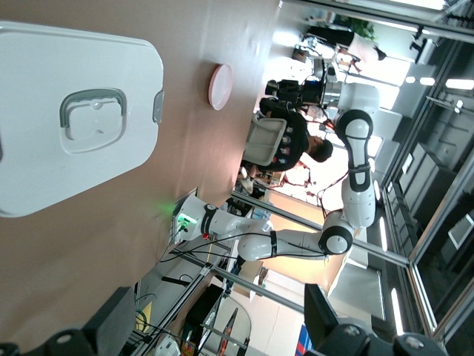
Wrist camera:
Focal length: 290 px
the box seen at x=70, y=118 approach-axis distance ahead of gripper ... 24.3 cm
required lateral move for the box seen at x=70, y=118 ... Left
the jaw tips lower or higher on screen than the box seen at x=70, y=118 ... Lower
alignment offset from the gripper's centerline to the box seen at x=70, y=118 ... Left 22.4 cm / up 12.9 cm
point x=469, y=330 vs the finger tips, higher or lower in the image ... Lower
